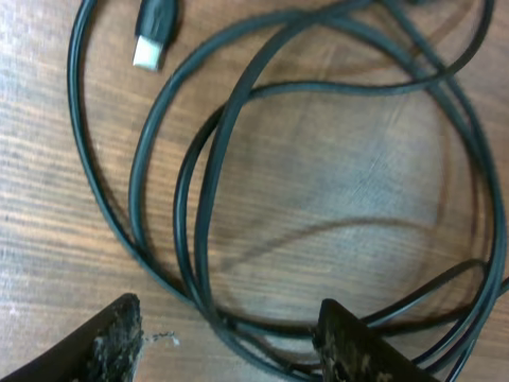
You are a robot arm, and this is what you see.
Is the plug near 154,37 less than 3.4 centimeters from the gripper's fingertips?
Nope.
